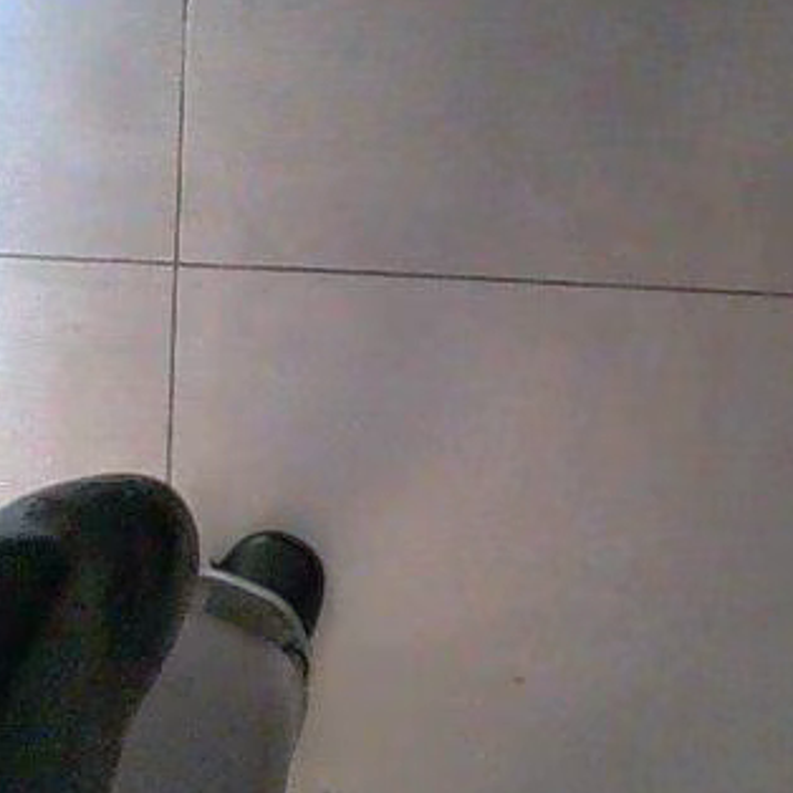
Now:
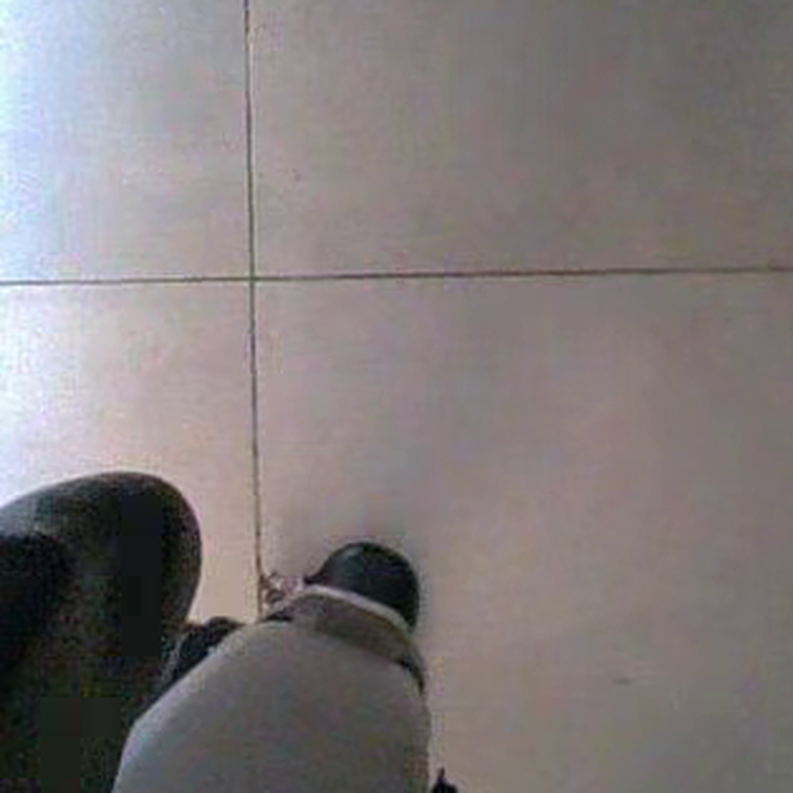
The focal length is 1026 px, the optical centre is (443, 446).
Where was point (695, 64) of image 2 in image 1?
[621, 86]
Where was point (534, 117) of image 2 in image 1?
[463, 125]
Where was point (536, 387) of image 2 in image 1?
[450, 388]
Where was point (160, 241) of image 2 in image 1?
[85, 219]
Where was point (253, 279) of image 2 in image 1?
[178, 263]
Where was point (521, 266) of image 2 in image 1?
[442, 269]
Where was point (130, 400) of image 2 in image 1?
[45, 376]
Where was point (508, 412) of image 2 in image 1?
[422, 411]
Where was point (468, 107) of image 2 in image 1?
[400, 110]
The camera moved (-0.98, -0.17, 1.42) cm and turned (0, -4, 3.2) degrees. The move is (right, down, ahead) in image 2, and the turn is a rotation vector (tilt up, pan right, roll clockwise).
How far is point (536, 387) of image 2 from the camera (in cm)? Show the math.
In image 1: (450, 388)
Lens distortion: small
With the camera's turn undone = (450, 388) rotated by (0, 4, -3.2) degrees = (518, 386)
Parallax in x = 518 - 536 = -18 px
Pixels from centre = 518 - 443 = 75 px
Depth = (focal length * move right - pixels from centre * move ahead) / parallax = (1026 * (-0.98) - 75 * 1.42) / (-18) = (-1005.48 - 106.5) / (-18) = -1111.98 / (-18) = 61.8 cm
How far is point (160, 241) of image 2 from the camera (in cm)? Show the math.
In image 1: (85, 219)
Lens distortion: small
With the camera's turn undone = (85, 219) rotated by (0, 4, -3.2) degrees = (152, 242)
Parallax in x = 152 - 160 = -8 px, too small to triangulate
Depth by eye: about 62.5 cm
